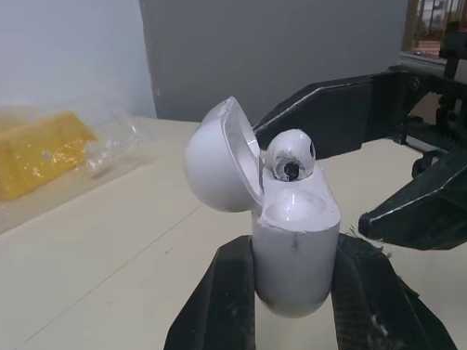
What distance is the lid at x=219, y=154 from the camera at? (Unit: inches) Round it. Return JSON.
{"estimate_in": 3}
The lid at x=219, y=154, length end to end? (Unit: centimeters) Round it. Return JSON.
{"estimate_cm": 3}
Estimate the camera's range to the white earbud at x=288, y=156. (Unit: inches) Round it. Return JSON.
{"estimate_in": 3}
